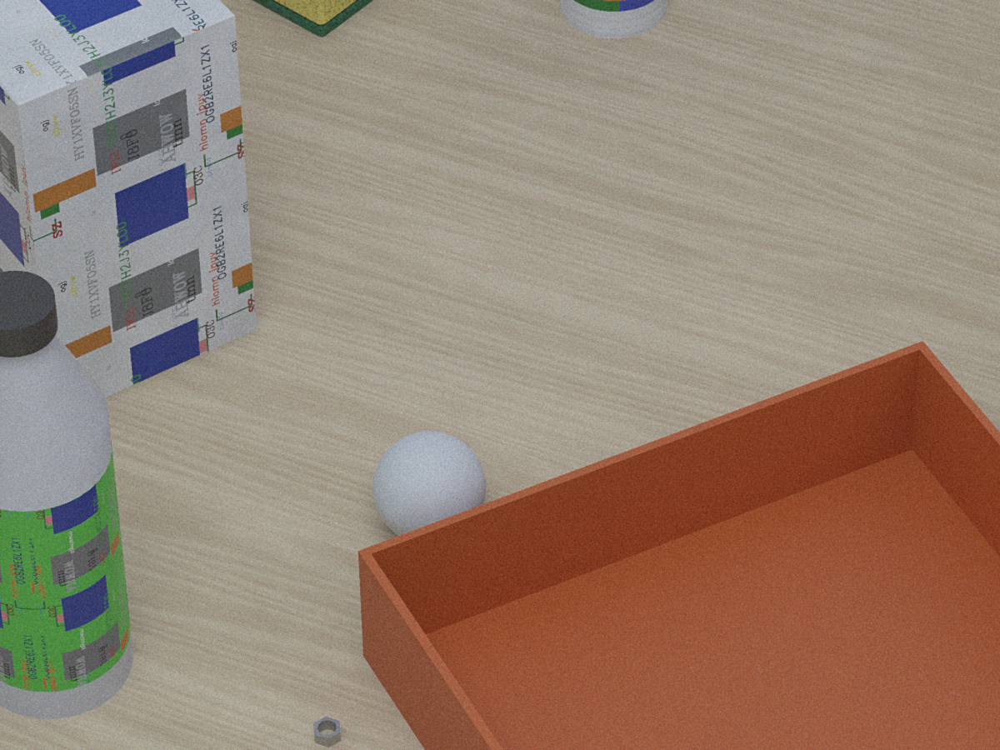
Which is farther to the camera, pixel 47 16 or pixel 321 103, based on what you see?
pixel 321 103

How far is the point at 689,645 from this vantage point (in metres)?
1.633

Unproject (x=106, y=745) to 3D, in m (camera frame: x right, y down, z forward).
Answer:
(-0.145, 0.136, 1.604)

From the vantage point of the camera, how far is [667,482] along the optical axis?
1648 millimetres

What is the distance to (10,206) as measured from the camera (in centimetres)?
166.5

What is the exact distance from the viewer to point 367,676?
1627 mm

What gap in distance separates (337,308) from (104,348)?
0.348 ft

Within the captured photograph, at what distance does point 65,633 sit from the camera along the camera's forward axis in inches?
62.34

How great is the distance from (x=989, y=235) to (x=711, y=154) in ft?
0.407

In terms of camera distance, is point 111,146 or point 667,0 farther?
point 667,0

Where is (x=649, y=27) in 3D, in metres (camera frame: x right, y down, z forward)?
(0.065, -0.150, 1.894)

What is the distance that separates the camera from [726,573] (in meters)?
1.659

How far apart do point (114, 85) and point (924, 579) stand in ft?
1.173

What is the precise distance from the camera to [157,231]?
1.694 m

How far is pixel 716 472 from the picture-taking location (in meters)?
1.657

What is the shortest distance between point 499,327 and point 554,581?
147 millimetres

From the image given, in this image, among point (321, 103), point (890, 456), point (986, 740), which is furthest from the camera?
point (321, 103)
